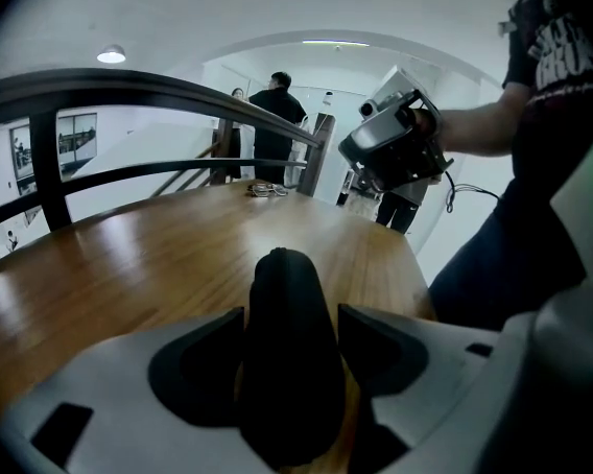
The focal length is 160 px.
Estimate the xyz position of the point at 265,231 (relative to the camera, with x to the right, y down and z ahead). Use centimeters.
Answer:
(-5.6, -1.0, 28.3)

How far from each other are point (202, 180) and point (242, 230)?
2230 millimetres

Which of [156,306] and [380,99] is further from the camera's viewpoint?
[380,99]

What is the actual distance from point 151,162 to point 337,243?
0.514 meters

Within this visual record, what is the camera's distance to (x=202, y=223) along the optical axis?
9.80 inches

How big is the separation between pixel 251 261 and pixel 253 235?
6.8 cm

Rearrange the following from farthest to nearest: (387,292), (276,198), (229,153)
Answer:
1. (229,153)
2. (276,198)
3. (387,292)

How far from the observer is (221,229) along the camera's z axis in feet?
0.825

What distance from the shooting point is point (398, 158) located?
173mm

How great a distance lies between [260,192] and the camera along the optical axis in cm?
45.8

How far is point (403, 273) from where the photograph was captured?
272mm

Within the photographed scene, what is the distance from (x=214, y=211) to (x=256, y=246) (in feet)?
0.460

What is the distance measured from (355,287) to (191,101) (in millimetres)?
574

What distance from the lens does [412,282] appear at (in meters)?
0.250

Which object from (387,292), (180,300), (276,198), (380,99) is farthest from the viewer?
(276,198)

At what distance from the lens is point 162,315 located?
10.9cm

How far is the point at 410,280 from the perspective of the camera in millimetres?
255

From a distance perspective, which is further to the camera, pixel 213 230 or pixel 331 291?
pixel 213 230

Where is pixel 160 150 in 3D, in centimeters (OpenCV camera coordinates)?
(-153.8, -96.6, 128.6)

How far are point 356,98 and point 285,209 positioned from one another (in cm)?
360.9

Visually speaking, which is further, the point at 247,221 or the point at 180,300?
the point at 247,221

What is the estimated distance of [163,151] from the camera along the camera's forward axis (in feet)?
4.345

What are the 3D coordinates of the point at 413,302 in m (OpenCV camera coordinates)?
(0.184, 0.103, 0.207)
